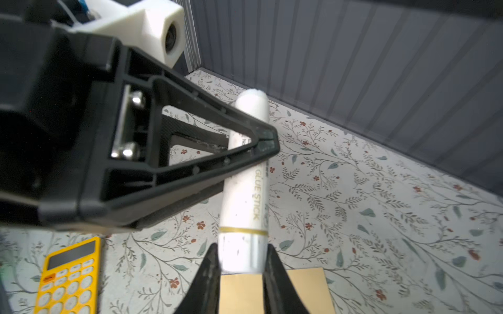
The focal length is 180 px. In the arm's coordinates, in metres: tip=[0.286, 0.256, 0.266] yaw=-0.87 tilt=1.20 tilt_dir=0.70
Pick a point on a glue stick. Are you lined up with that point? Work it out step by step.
Glue stick: at (245, 195)
Going straight down, the gripper lands at: (240, 253)
Gap right in the image ≈ 0.002 m
Gap up in the image ≈ 0.017 m
Image right, in the arm's axes = (cos(yaw), sin(yaw)) = (cos(-0.87), sin(-0.87)) = (0.645, -0.764)
Image up, in the arm's axes = (-sin(yaw), cos(yaw)) = (0.764, 0.645)
Move = gap right × image right + gap up × image up = 0.002 × (0.645, -0.764) + 0.017 × (0.764, 0.645) = (0.014, 0.009) m
Target = tip + move = (0.286, 0.256) + (0.014, 0.009) = (0.300, 0.265) m
Length of the move = √(0.014² + 0.009²) = 0.017 m
Lined up (within 0.02 m)? 0.017 < 0.02, so yes
